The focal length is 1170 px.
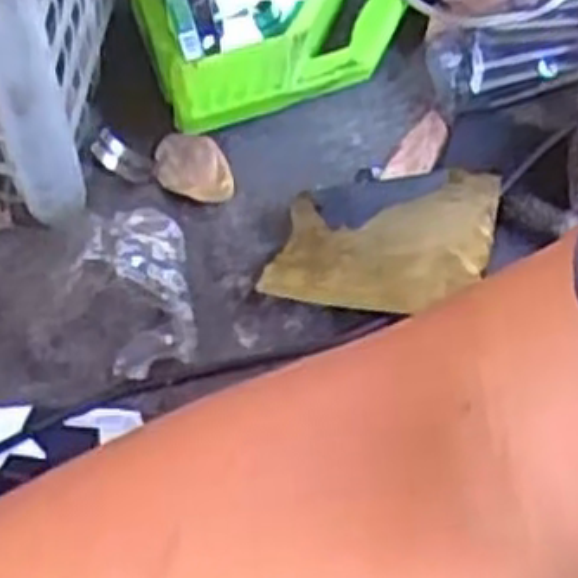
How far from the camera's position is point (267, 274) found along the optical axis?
29.55 inches

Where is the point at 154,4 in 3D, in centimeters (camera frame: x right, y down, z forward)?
(-8.7, -18.4, 74.4)

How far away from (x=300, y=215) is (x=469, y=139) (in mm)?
128

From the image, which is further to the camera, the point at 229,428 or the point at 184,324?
the point at 184,324

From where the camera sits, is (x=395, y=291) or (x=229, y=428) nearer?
(x=229, y=428)

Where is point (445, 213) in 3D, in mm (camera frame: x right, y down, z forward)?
(100, -48, 753)

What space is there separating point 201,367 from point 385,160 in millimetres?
194

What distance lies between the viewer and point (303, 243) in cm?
76.8

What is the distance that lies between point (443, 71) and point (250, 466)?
1.843 ft

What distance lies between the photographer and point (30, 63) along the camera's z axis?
23.33 inches

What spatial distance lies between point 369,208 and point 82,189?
7.21 inches

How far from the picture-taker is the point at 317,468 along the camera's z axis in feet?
0.91

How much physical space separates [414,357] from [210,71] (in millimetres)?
467

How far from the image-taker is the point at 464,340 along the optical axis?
0.30m

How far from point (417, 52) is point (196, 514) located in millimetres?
581

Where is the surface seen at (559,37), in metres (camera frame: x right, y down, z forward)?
(0.186, -0.172, 0.794)

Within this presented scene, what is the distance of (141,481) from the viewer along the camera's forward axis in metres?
0.29

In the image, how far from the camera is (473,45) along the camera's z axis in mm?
781

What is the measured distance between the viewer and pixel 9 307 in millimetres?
751

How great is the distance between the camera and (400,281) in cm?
74.6
